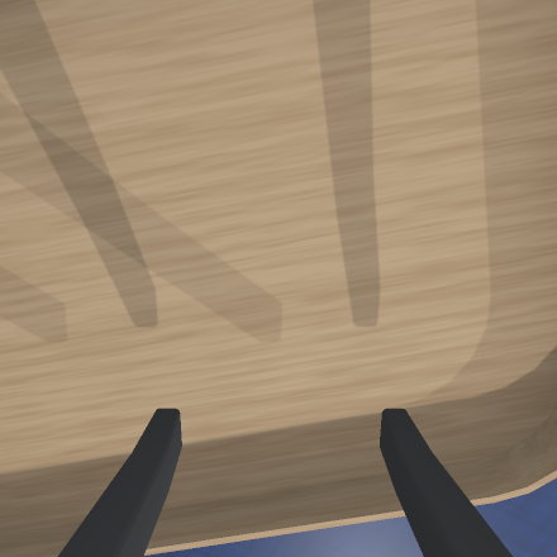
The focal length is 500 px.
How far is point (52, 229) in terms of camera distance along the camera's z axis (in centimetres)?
16.5

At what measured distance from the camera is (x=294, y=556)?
0.701 feet

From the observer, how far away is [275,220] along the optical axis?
0.165 m

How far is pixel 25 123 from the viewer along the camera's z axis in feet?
0.507

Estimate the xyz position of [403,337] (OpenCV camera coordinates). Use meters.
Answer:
(0.045, 0.021, 0.179)

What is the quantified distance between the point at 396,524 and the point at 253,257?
0.131 metres

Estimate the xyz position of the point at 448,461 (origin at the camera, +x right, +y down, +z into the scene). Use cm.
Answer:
(6.7, 7.2, 19.6)

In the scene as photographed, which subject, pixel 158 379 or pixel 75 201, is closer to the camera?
pixel 75 201

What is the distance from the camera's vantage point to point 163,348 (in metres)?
0.179

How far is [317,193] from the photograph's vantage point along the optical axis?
0.162 meters

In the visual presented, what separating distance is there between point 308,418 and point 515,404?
7.8cm

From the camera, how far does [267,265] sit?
170mm

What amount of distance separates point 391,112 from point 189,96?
6.2 centimetres

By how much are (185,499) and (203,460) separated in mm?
21

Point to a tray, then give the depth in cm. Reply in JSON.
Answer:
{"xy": [261, 227], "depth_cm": 16.6}

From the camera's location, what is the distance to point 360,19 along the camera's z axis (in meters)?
0.147
